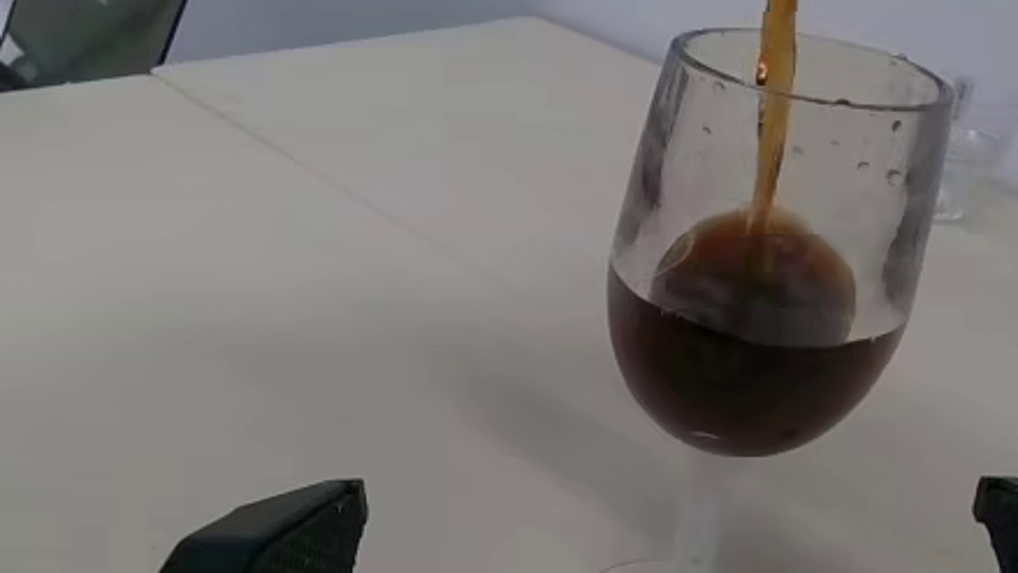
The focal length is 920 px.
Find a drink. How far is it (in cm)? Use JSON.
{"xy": [738, 356], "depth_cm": 19.9}
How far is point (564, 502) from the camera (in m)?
0.346
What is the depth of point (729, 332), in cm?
19.8
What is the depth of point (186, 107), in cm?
64.4
